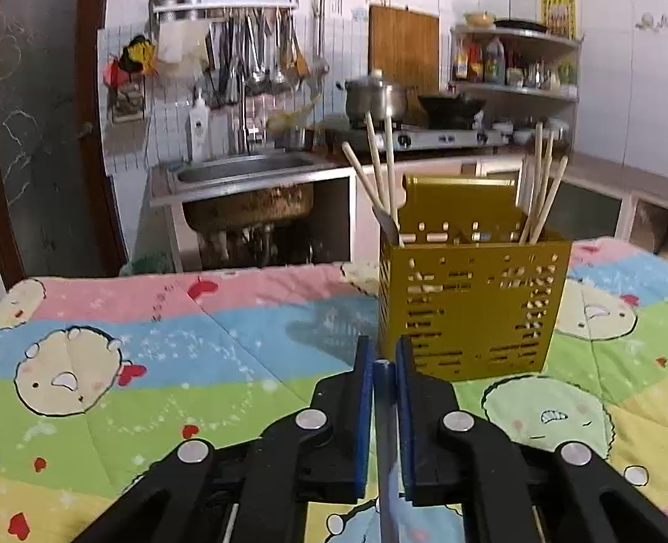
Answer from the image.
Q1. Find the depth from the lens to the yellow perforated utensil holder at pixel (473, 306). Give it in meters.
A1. The yellow perforated utensil holder at pixel (473, 306) lies at roughly 0.28 meters from the camera.

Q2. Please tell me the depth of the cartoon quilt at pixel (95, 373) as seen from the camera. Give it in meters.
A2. The camera depth at the cartoon quilt at pixel (95, 373) is 0.32 meters.

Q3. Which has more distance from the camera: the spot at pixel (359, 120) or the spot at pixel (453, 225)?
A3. Between the spot at pixel (359, 120) and the spot at pixel (453, 225), the one that lies farther from the camera is the spot at pixel (359, 120).

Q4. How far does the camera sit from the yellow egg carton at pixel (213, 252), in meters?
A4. This image doesn't seem to have a yellow egg carton in it.

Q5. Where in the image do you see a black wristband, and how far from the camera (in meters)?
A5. I don't see a black wristband.

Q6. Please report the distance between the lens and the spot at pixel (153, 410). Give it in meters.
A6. The z-distance from the camera to the spot at pixel (153, 410) is 0.28 meters.

